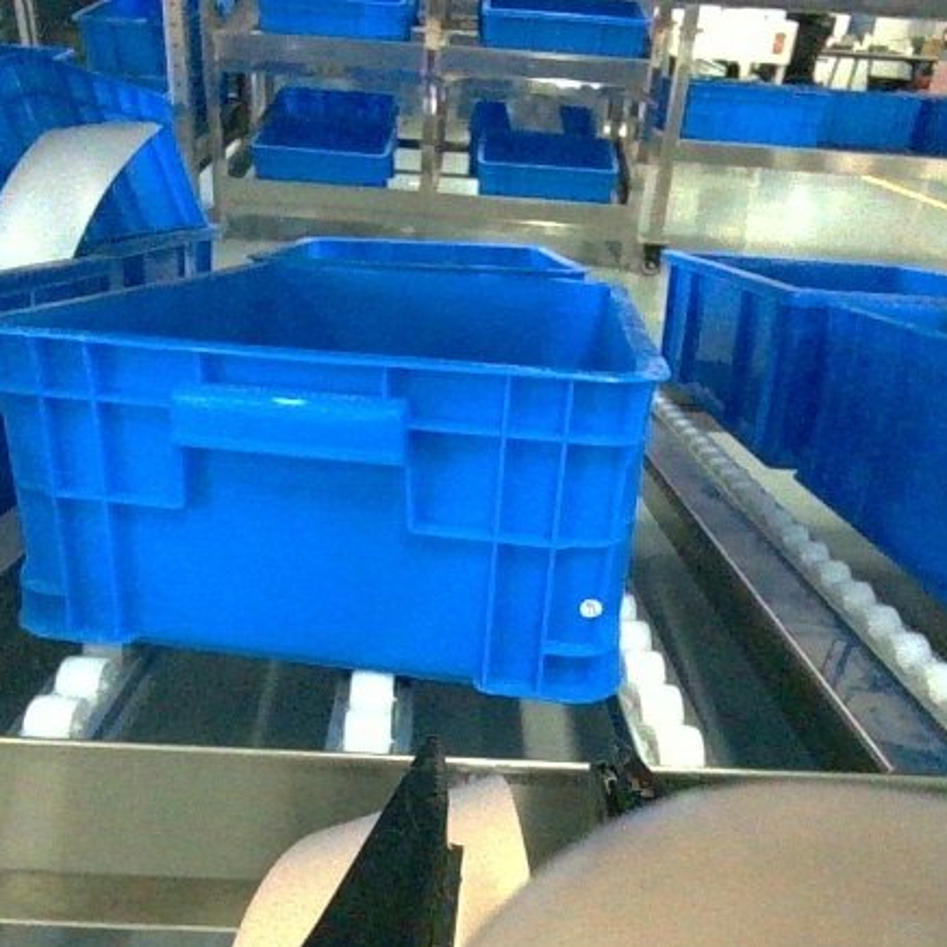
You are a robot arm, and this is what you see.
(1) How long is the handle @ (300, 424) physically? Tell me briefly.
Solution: 4.0 inches.
